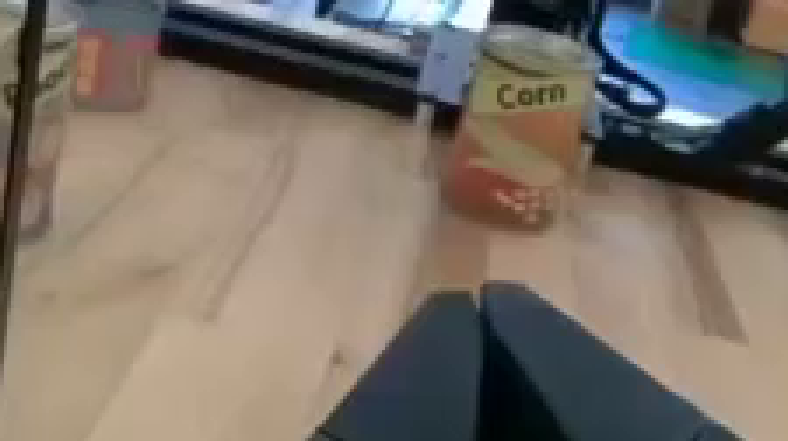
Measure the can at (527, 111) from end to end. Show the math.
Real size: about 10.4 cm
Edge pixels: (500, 220), (547, 33)
Size in the image = sqrt((547 - 500)^2 + (220 - 33)^2) = 193 px
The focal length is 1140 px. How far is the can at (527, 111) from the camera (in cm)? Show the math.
Distance = focal length * real size / size in the image = 1140 * 10.4 / 193 = 61.4 cm
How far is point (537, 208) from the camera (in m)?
0.62
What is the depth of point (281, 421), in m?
0.41
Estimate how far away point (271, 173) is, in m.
0.63
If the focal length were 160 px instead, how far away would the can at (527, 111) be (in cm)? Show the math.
Distance = focal length * real size / size in the image = 160 * 10.4 / 193 = 8.6 cm
